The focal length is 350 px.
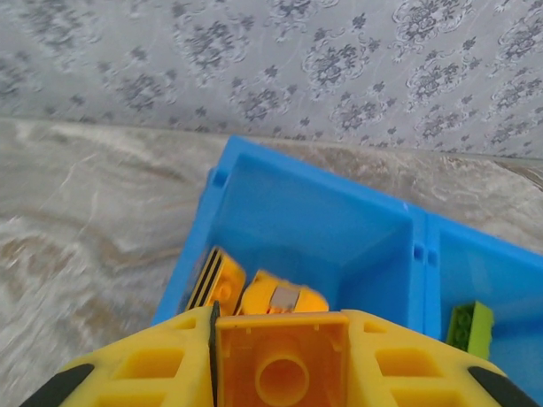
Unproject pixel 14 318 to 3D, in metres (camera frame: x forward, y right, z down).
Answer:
(0.251, -0.186, 0.083)

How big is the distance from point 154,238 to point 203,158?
97mm

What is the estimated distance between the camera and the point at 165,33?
10.81 inches

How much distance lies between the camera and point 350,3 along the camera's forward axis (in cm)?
26.9

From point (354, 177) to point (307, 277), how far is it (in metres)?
0.14

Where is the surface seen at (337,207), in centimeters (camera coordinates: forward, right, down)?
(25.7, 4.9, 0.3)

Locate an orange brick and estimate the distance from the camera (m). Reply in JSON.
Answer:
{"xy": [282, 381], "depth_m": 0.077}

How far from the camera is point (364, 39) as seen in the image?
11.84 inches

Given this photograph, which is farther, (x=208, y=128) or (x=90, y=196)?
(x=208, y=128)

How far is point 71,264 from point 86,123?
0.14 meters

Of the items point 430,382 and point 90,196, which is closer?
point 430,382

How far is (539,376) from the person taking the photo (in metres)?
0.27

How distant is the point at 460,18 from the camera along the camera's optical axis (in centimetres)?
29.2

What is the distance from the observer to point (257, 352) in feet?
0.25

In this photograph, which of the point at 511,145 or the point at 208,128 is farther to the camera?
the point at 511,145

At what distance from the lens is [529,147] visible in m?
0.51

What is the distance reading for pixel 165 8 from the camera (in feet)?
0.84

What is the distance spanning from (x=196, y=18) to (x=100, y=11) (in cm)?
6.9
